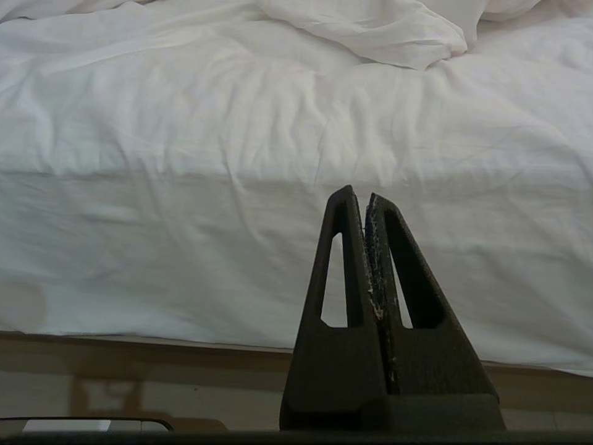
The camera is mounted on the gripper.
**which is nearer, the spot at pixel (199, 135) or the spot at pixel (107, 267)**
The spot at pixel (199, 135).

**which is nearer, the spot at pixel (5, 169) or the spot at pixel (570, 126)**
The spot at pixel (570, 126).

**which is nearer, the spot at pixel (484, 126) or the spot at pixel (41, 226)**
The spot at pixel (484, 126).

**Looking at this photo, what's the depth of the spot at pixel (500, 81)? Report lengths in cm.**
33.2 centimetres.

